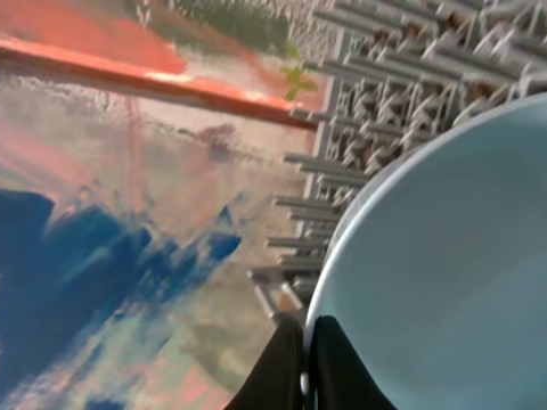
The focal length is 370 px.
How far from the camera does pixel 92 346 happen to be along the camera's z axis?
0.601 m

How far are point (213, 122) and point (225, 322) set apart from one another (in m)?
0.346

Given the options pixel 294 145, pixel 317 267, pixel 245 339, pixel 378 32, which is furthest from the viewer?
pixel 245 339

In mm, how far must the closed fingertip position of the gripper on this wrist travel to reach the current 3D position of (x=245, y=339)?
627

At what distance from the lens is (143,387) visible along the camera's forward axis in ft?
2.145

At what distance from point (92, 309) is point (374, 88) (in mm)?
511

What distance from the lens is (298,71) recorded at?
543 millimetres

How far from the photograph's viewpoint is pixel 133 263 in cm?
57.4

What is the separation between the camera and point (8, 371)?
574 millimetres

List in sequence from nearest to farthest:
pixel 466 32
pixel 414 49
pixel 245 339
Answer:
pixel 466 32 → pixel 414 49 → pixel 245 339

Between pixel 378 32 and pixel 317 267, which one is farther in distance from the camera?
pixel 317 267

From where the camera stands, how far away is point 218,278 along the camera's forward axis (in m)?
0.623

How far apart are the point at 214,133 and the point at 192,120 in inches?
1.44

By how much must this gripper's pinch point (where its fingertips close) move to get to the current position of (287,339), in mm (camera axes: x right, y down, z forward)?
(-3, -5, -17)

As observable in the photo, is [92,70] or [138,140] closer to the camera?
[92,70]

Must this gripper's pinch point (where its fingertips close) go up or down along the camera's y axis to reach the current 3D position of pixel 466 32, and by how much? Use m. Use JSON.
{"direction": "up", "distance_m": 0.172}

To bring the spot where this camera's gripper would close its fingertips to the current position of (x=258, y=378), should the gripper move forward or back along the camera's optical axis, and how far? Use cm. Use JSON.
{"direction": "back", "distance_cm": 3.1}

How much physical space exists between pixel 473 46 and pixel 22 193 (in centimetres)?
53.9

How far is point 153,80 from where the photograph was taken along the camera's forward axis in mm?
498

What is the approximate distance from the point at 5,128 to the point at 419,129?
47.9cm

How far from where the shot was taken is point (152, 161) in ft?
1.747

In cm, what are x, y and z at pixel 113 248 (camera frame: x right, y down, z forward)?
(-23.2, 6.4, 55.8)

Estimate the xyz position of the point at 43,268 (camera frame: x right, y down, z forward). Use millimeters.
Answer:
(-319, 88, 538)

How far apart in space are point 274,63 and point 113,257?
0.368 m

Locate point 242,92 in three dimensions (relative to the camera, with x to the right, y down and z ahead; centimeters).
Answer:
(-4.4, -16.0, 53.4)

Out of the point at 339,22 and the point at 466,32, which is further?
the point at 339,22

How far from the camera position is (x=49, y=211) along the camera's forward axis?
51.6 cm
